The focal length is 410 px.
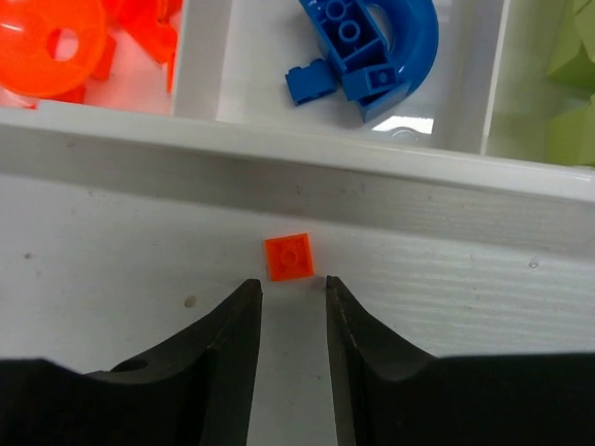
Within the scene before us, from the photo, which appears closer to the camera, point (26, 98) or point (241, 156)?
point (241, 156)

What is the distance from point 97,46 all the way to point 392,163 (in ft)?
0.380

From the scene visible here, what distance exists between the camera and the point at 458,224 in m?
0.148

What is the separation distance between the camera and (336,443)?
0.153m

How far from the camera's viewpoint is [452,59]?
0.142 meters

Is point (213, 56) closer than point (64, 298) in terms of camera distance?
Yes

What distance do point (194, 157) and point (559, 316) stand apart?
148mm

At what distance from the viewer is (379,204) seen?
0.151 m

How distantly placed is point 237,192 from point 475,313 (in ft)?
0.327

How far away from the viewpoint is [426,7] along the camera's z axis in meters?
0.132

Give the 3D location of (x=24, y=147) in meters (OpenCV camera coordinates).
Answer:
(-0.110, -0.030, 0.166)

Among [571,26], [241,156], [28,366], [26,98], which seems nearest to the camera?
[28,366]

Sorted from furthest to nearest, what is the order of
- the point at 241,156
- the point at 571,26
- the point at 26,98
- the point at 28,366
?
the point at 26,98 → the point at 571,26 → the point at 241,156 → the point at 28,366

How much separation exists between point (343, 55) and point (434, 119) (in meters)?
0.040

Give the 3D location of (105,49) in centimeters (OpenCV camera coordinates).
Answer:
(-6.9, -6.2, 14.9)

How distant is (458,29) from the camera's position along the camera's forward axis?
5.55 inches

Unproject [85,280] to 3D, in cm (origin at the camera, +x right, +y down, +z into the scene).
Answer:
(-8.5, 2.3, 16.4)

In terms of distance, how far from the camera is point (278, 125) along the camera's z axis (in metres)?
0.150

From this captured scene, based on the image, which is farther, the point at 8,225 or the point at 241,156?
the point at 8,225

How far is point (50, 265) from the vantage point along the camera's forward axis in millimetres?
165

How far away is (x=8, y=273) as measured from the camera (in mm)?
167

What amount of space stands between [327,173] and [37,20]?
0.115m

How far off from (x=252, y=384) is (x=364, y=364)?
6.2 centimetres
